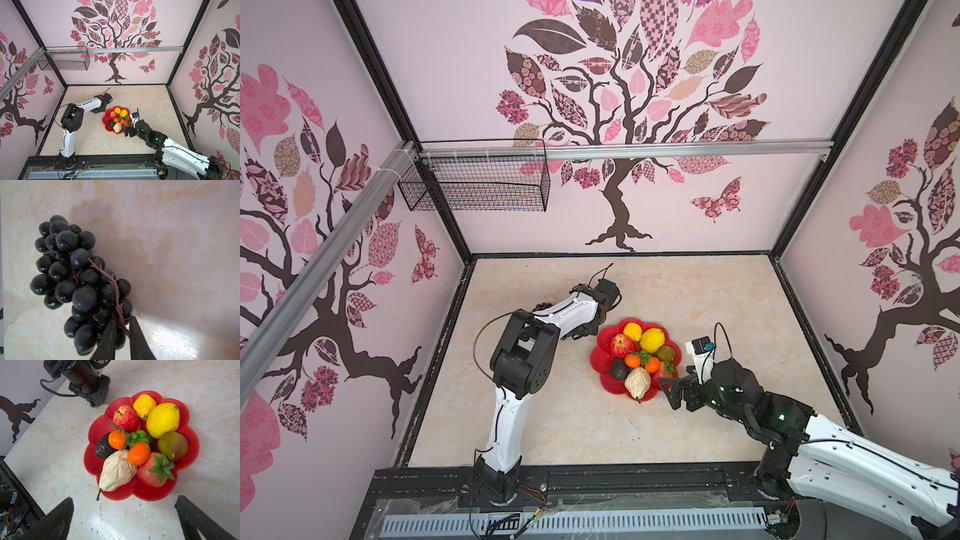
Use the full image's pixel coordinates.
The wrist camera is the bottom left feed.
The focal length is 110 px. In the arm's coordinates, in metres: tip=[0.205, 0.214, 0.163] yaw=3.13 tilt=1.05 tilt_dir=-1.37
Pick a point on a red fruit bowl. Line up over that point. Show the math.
Red fruit bowl: pixel (95, 436)
Going straight down, the gripper lands at: (152, 508)
Offset right in the image ≈ -0.129 m
Offset up in the image ≈ 0.163 m
Image right, in the arm's axes = (cos(yaw), sin(yaw)) = (cos(3.13), sin(3.13)) = (-1.000, 0.012)
Image up, in the arm's axes = (-sin(yaw), cos(yaw)) = (-0.012, -1.000)
Move = offset right · image right + offset up · image up = -0.129 · (-1.000, 0.012) + 0.163 · (-0.012, -1.000) = (0.127, -0.165) m
Goal = tip + move = (0.205, 0.214) + (0.127, -0.165) = (0.332, 0.049) m
Distance to move = √(0.127² + (-0.165)²) = 0.208 m
Already lined up (within 0.02 m)? 0.208 ≥ 0.02, so no
